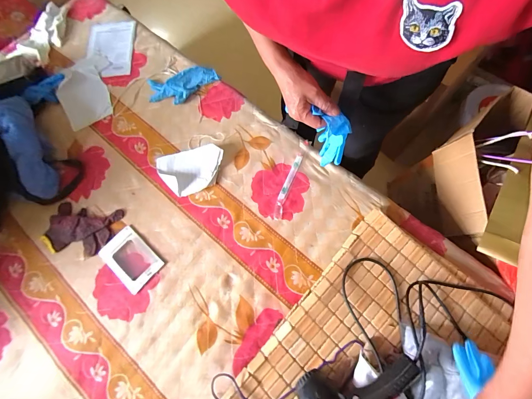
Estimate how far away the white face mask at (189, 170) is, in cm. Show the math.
Opposite edges: (156, 169), (223, 151)
Real size ≈ 17.8 cm
Apparent size = sqrt((223 - 156)^2 + (169 - 151)^2) = 69 px
Focal length ≈ 280 px
Depth = focal length * real size / apparent size = 280 * 17.8 / 69 = 72.2 cm
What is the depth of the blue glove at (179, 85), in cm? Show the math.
Opposite edges: (149, 99), (220, 78)
Real size ≈ 21.2 cm
Apparent size = sqrt((220 - 149)^2 + (99 - 78)^2) = 74 px
Depth = focal length * real size / apparent size = 280 * 21.2 / 74 = 80.2 cm
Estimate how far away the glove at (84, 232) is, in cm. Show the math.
Opposite edges: (43, 238), (125, 211)
Real size ≈ 20.7 cm
Apparent size = sqrt((125 - 43)^2 + (238 - 211)^2) = 86 px
Depth = focal length * real size / apparent size = 280 * 20.7 / 86 = 67.4 cm
